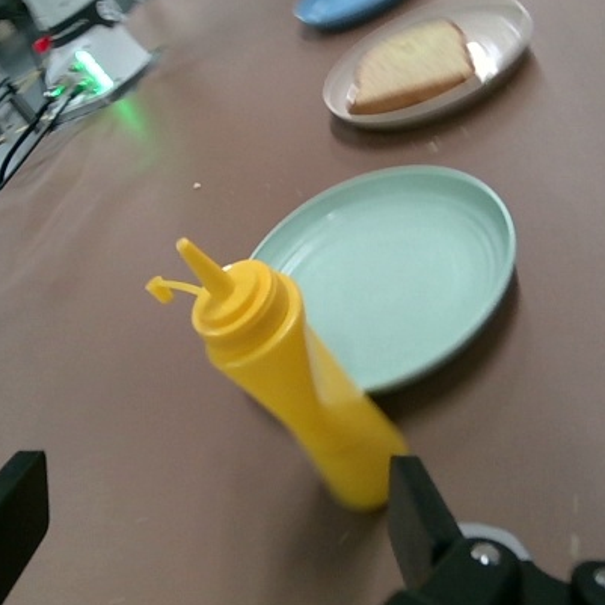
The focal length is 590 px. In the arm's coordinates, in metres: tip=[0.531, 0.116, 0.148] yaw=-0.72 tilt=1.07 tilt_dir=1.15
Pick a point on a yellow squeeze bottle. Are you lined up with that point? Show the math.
Yellow squeeze bottle: pixel (249, 308)
Spot straight below the gripper: below the image
Offset right in the image ≈ 0.006 m
Offset up in the image ≈ 0.063 m
Image right, in the arm's axes = (cos(yaw), sin(yaw)) = (cos(-0.72), sin(-0.72)) = (0.752, -0.659)
Image up, in the arm's axes = (-sin(yaw), cos(yaw)) = (0.659, 0.752)
Move = offset right · image right + offset up · image up = 0.006 · (0.752, -0.659) + 0.063 · (0.659, 0.752) = (0.046, 0.043) m
New position = tip + move = (0.531, 0.116) + (0.046, 0.043) = (0.577, 0.159) m
Length of the move = √(0.046² + 0.043²) = 0.063 m
Lined up (within 0.02 m)? 0.063 ≥ 0.02, so no
